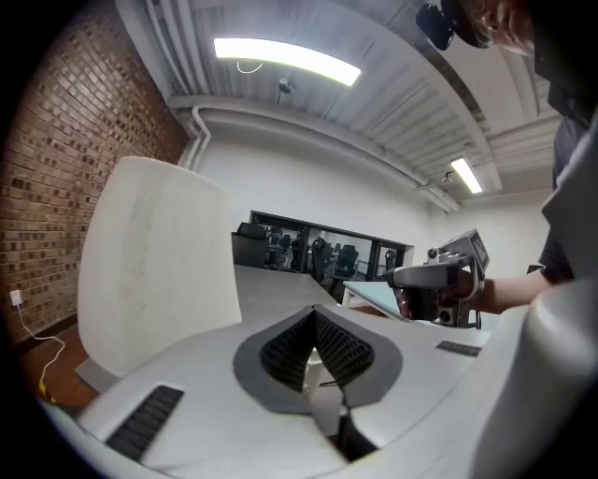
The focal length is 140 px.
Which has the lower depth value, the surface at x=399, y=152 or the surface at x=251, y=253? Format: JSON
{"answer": "surface at x=251, y=253"}

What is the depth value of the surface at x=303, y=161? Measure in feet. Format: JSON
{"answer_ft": 7.0}

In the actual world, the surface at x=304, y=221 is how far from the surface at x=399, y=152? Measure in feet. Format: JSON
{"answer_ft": 7.2}

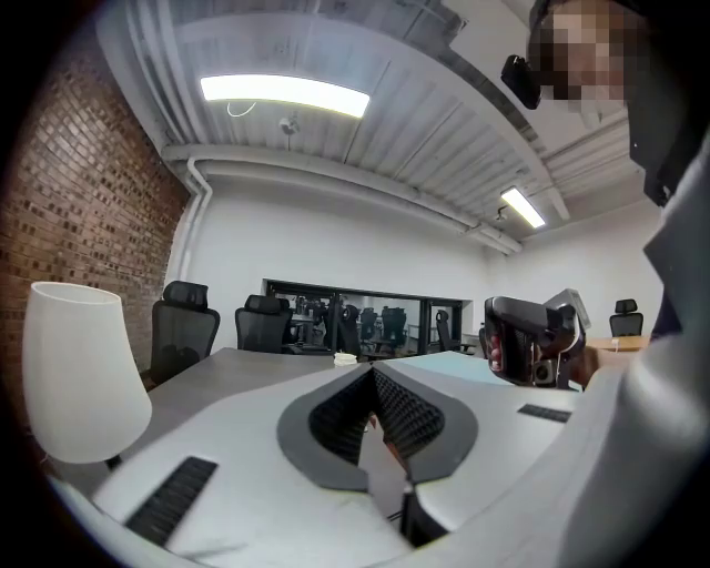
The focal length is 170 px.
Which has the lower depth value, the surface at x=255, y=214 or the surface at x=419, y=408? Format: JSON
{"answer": "surface at x=419, y=408"}

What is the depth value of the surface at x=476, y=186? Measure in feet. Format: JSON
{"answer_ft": 6.8}

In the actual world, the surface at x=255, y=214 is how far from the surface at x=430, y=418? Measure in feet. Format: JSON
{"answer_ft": 7.9}

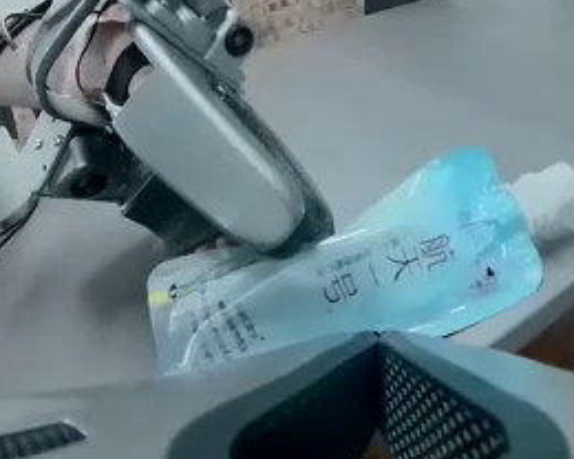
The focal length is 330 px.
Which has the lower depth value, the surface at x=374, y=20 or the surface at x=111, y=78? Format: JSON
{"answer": "surface at x=111, y=78"}

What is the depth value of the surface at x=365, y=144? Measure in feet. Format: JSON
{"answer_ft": 0.7}

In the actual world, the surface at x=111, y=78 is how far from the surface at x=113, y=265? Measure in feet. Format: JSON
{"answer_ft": 0.5}

